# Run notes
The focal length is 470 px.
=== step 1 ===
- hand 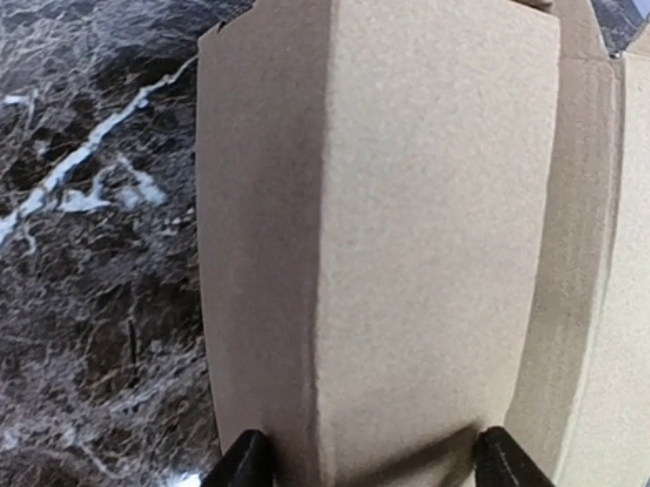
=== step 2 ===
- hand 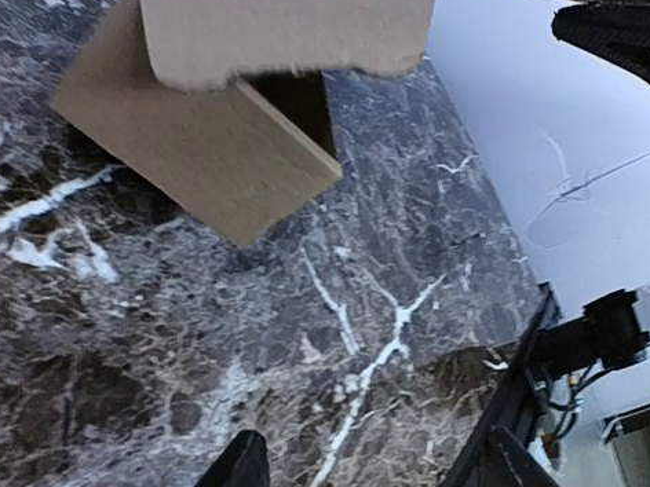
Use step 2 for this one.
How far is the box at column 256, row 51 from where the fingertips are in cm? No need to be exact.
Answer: Around 10 cm, I'd say.
